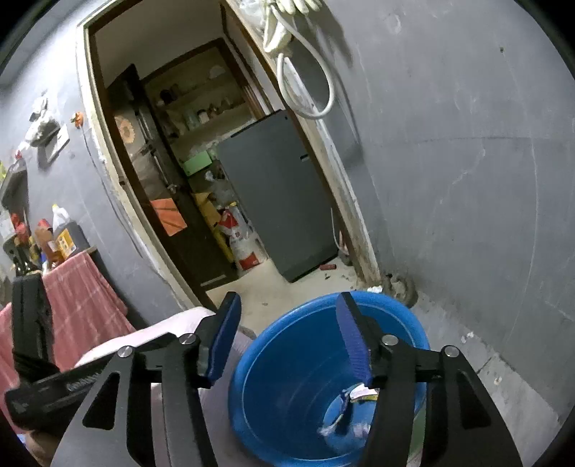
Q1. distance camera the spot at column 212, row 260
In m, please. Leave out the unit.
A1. 1.585

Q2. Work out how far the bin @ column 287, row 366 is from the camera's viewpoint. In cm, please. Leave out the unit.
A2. 34.3

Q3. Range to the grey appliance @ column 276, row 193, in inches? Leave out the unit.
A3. 42.4

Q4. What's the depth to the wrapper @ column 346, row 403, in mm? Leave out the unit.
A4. 364

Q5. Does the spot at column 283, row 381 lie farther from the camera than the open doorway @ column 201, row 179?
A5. Nope

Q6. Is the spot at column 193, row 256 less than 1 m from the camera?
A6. Nope

